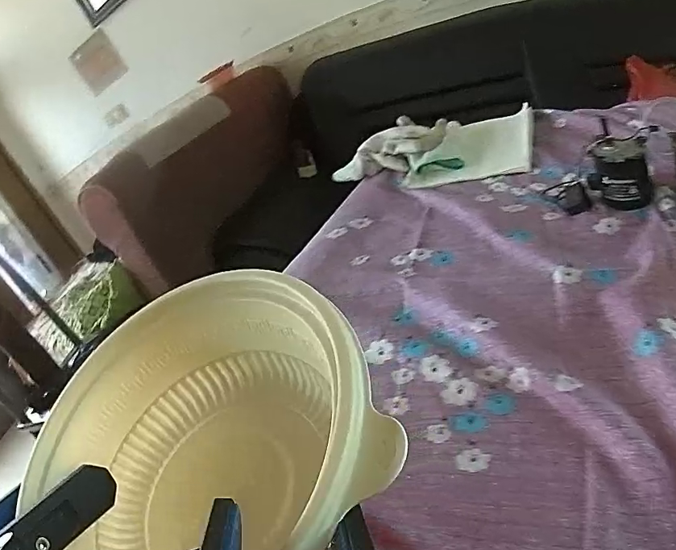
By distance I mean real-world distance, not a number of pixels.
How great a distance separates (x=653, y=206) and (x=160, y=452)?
1.550 feet

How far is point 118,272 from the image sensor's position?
1.474 meters

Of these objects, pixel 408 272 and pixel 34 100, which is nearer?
pixel 408 272

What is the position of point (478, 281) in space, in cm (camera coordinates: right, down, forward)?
(12.3, 0.2, 42.5)

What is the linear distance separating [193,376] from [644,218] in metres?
0.421

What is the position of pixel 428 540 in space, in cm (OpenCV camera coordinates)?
(5.4, 14.5, 24.5)

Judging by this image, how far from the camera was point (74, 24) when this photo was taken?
6.939 ft

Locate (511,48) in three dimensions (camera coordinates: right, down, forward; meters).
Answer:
(0.545, -0.727, 1.373)

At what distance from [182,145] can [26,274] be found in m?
2.167

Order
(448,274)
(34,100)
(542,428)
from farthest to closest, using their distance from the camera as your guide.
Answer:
(34,100)
(448,274)
(542,428)

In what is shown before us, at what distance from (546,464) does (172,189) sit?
4.551 ft

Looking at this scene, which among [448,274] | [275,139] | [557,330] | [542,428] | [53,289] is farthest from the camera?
[53,289]

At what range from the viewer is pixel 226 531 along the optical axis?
0.094 m

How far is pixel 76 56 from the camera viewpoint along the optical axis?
2259 millimetres

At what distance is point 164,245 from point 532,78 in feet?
3.997

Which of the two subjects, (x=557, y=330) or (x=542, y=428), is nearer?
(x=542, y=428)

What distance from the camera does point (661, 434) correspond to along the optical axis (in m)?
0.235

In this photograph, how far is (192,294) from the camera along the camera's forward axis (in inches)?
7.72

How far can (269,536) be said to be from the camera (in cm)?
14.3

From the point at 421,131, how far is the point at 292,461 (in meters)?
0.621

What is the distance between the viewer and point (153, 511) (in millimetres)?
172

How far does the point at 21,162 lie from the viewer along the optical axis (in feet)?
9.612

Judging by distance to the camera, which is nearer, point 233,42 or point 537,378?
point 537,378
